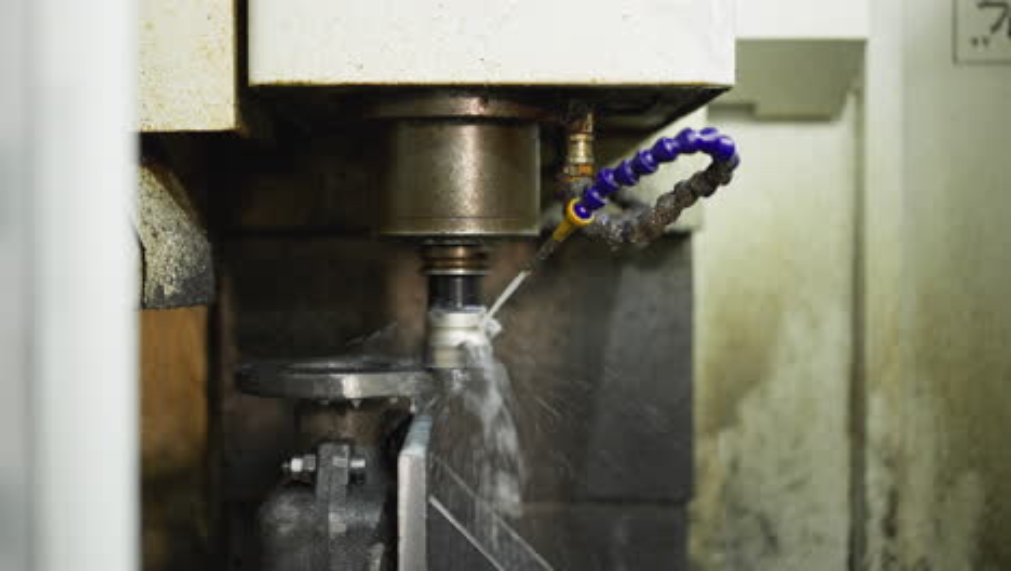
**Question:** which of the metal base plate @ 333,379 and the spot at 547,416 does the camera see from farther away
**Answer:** The more distant is the spot at 547,416.

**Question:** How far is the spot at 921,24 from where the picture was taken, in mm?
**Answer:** 1483 mm.

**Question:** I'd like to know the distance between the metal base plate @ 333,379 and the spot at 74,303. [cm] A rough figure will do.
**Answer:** I'd say 37 cm.

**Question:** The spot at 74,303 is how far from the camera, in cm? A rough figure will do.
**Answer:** Its depth is about 76 cm.

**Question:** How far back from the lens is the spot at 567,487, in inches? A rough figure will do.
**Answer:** The spot at 567,487 sits about 58 in away.

